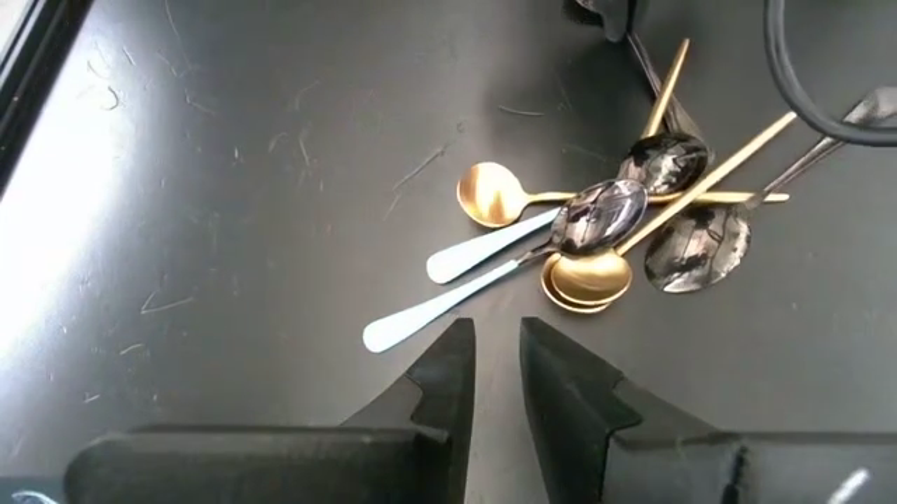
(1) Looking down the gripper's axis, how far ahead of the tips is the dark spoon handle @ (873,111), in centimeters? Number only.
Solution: 15.9
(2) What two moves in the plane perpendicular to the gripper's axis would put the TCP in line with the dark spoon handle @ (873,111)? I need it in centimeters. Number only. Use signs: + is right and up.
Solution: (21.7, 4.7)
